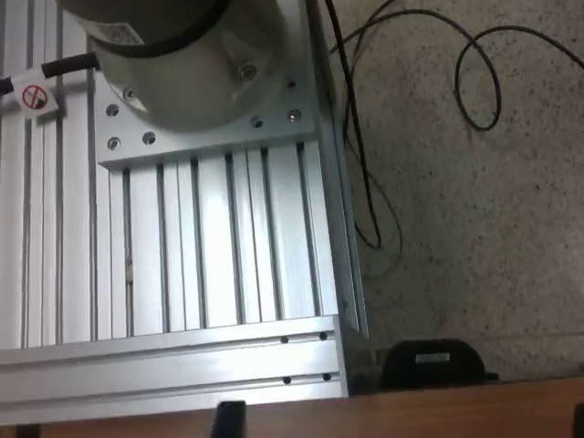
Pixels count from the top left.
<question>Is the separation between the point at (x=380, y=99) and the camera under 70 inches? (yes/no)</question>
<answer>yes</answer>
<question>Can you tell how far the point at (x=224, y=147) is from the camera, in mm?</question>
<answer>About 449 millimeters from the camera.</answer>
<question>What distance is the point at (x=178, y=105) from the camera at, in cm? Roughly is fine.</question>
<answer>The point at (x=178, y=105) sits about 42 centimeters away.</answer>
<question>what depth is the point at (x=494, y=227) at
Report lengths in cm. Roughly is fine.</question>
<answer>About 119 centimeters.</answer>
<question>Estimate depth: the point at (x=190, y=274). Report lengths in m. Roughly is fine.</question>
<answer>About 0.44 meters from the camera.</answer>
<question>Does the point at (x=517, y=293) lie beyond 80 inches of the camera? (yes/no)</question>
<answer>no</answer>
